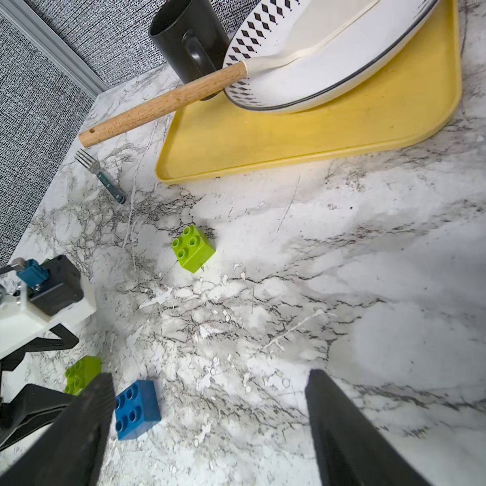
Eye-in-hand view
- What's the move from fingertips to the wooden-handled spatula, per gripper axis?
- 12.4 centimetres to the right; 15.2 centimetres up; 29.2 centimetres forward
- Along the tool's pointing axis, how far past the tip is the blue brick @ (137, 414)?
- roughly 7.8 centimetres
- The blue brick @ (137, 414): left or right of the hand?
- left
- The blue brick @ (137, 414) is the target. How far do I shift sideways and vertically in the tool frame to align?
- 5.9 centimetres to the left; 13.7 centimetres down
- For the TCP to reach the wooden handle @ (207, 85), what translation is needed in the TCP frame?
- 0.2 centimetres to the left; 9.2 centimetres up; 25.8 centimetres forward
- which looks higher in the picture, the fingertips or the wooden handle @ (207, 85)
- the wooden handle @ (207, 85)
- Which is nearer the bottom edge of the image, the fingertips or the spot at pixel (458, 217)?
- the fingertips
